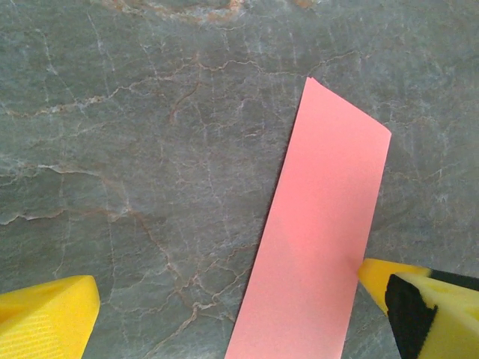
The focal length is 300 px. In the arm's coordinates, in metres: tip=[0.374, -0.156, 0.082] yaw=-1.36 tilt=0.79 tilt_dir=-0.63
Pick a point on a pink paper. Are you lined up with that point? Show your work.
Pink paper: pixel (314, 246)
Where the gripper would land if it went straight down: (159, 254)
Offset right in the image ≈ 0.114 m
Offset up in the image ≈ -0.009 m (as if seen from straight overhead; perspective puts the point's pixel above the landing spot)
Image right, in the arm's axes = (cos(yaw), sin(yaw)) = (cos(-1.36), sin(-1.36)) = (0.209, -0.978)
Image up, in the arm's axes = (-sin(yaw), cos(yaw)) = (0.978, 0.209)
Move = offset right × image right + offset up × image up = 0.114 × (0.209, -0.978) + (-0.009) × (0.978, 0.209) = (0.015, -0.113) m
New position = tip + move = (0.374, -0.156) + (0.015, -0.113) = (0.389, -0.269) m
Length of the move = √(0.015² + (-0.113)²) = 0.114 m
Lined up (within 0.02 m)? 0.114 ≥ 0.02, so no
